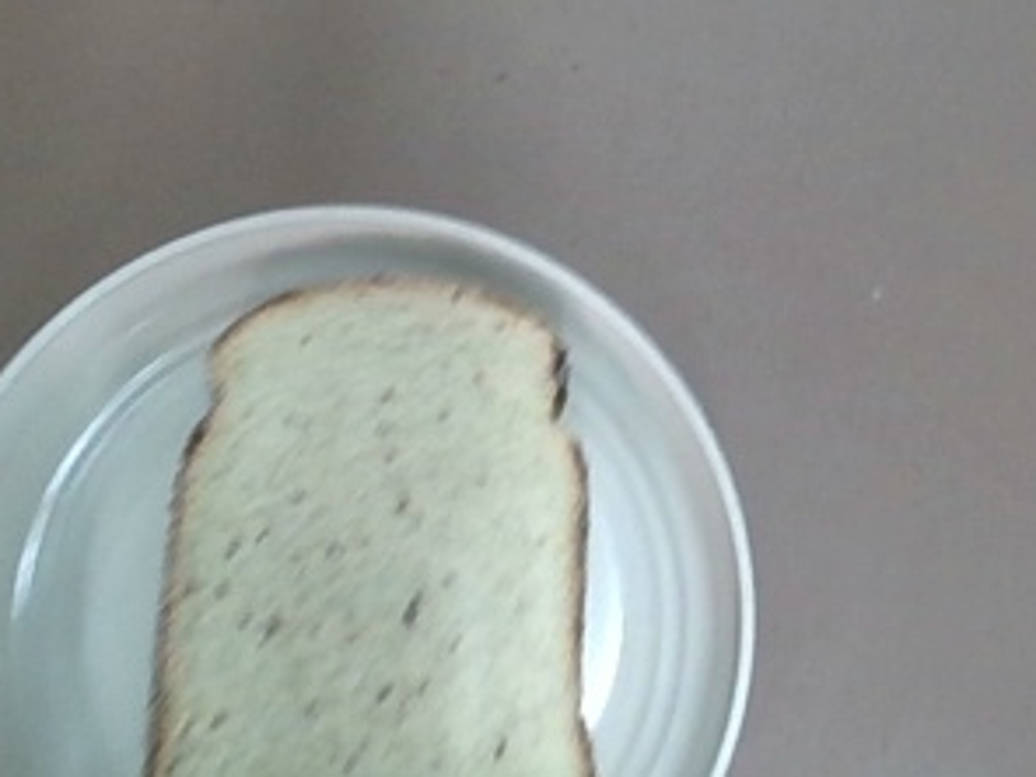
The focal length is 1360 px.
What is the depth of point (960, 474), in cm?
35.5
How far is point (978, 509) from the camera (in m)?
0.353
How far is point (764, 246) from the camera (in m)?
0.365
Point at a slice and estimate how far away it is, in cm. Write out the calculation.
Position in the image: (383, 484)
Opposite edges: (169, 554), (582, 554)
Size in pixels = 582 − 169 = 413 px
Actual size ≈ 9.9 cm
Depth = focal length × actual size / size in pixels = 1360 × 9.9 / 413 = 32.6 cm
